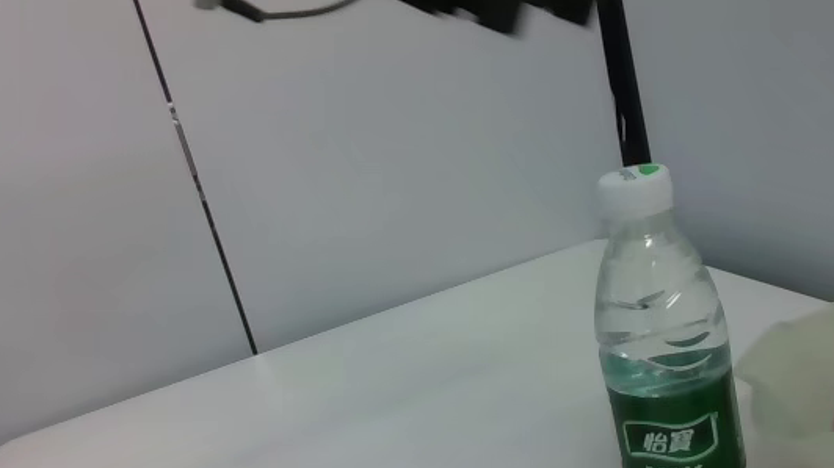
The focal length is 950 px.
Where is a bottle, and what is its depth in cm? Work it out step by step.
Location: (659, 310)
Endpoints: (602, 366), (728, 346)
Size in the image = √((728 − 602)² + (366 − 346)²) = 128 px
Physical size ≈ 5.7 cm
Depth = focal length × physical size ÷ size in the image = 950 × 5.7 ÷ 128 = 42.3 cm
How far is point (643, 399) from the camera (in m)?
0.428
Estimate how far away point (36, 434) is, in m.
0.780
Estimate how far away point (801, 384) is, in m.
0.504
